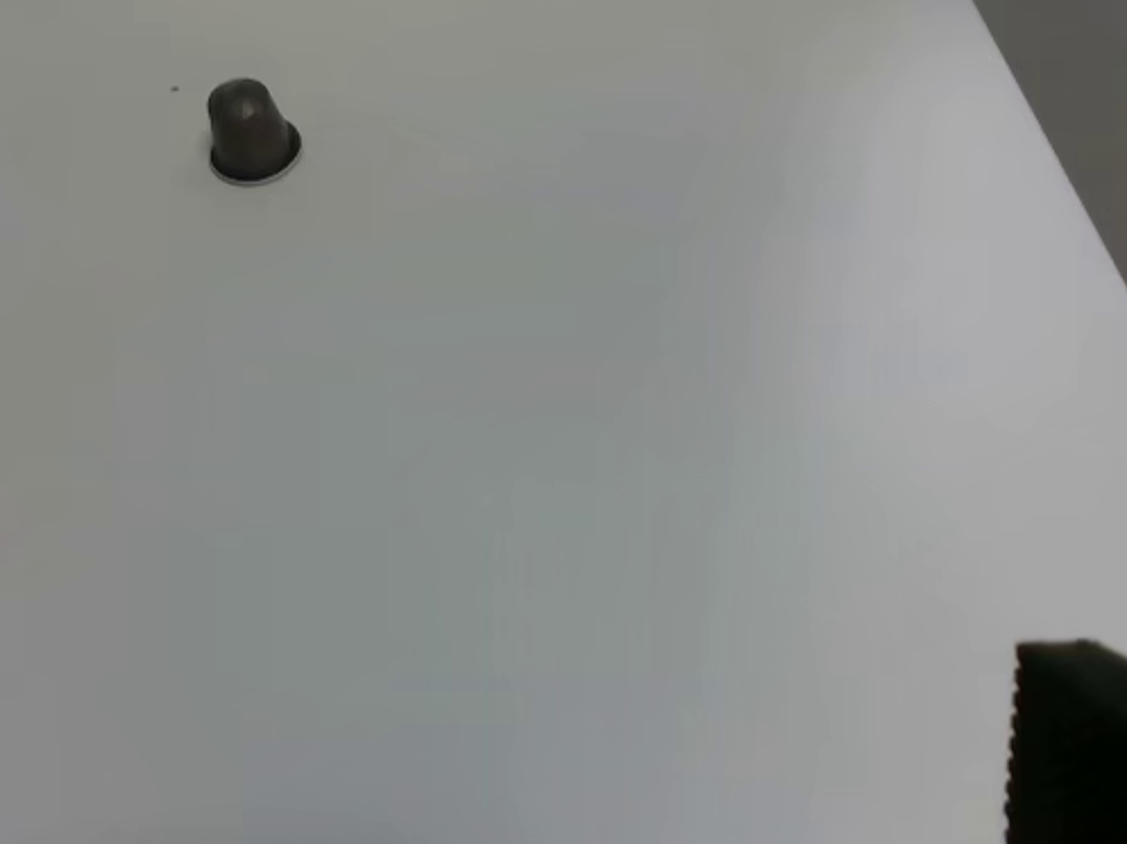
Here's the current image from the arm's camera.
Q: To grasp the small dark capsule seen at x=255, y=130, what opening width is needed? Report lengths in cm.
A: 3.6 cm
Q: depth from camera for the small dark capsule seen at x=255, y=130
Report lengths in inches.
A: The small dark capsule seen at x=255, y=130 sits about 21.3 in away.
